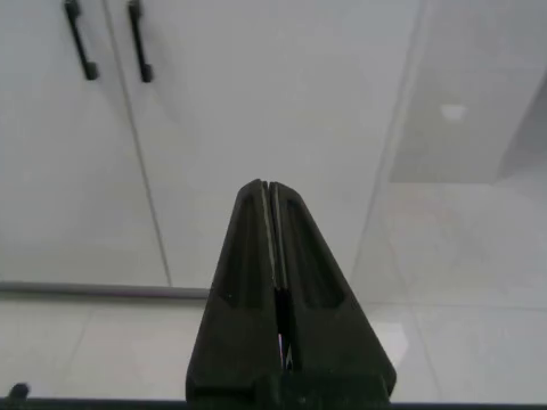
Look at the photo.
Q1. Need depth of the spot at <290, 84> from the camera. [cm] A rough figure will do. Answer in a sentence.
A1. The spot at <290, 84> appears at a camera distance of 54 cm.

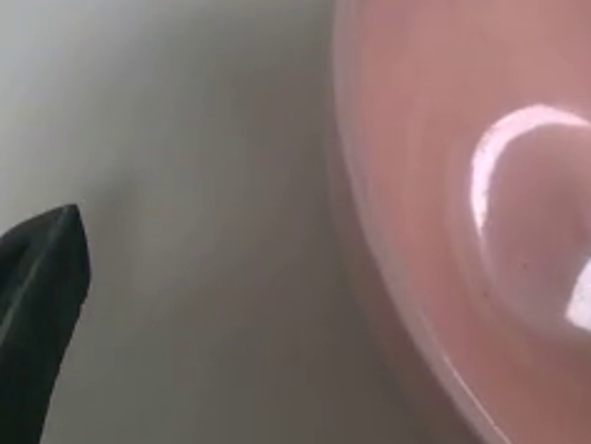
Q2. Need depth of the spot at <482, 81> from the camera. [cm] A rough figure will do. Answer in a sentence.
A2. The spot at <482, 81> appears at a camera distance of 17 cm.

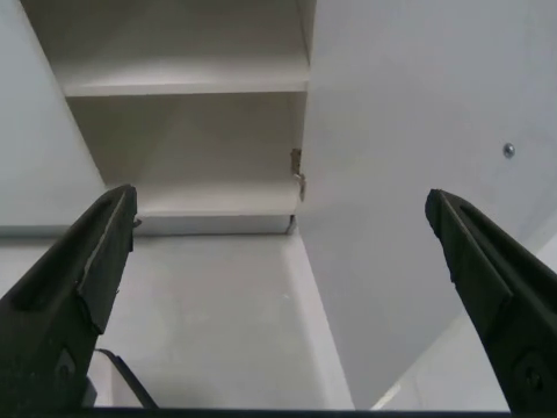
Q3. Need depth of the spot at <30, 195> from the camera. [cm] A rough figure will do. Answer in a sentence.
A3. The spot at <30, 195> appears at a camera distance of 73 cm.

